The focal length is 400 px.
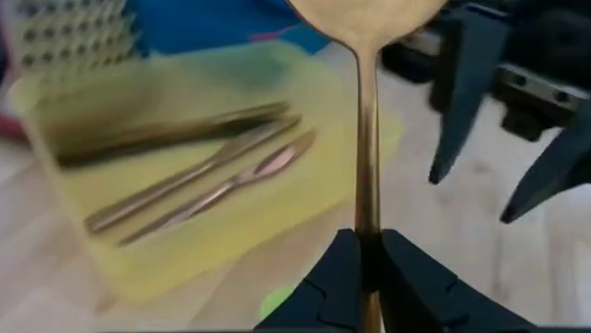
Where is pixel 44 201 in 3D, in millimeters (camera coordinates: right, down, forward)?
(-189, 27, 310)

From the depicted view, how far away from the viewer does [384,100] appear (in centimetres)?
51.0

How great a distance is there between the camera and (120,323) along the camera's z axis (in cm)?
24.6

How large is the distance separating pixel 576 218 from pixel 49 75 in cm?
50.0

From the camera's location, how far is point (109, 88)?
1.155 ft

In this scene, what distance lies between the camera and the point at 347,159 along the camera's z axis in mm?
399

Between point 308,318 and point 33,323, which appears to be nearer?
point 308,318

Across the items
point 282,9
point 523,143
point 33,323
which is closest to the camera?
point 33,323

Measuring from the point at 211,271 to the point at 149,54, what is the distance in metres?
0.236

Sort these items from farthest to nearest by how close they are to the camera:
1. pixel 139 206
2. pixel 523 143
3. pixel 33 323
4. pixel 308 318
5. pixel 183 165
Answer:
pixel 523 143 > pixel 183 165 > pixel 139 206 > pixel 33 323 > pixel 308 318

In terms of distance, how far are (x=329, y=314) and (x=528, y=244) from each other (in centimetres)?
35.3

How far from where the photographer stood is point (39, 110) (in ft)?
1.069

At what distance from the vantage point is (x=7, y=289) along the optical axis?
0.835 ft

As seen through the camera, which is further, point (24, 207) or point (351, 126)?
point (351, 126)

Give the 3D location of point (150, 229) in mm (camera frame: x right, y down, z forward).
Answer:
(-106, 47, 298)

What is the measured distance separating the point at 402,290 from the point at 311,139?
345 millimetres

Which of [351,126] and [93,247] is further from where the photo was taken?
[351,126]

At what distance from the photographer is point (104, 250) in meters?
0.282

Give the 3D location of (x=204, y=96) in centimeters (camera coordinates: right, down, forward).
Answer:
(-9.3, -7.2, 41.7)

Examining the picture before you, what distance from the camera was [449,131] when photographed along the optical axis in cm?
16.1

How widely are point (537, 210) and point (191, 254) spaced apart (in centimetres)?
33.6

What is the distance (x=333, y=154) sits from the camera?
1.324 feet

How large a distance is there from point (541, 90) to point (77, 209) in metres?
0.315
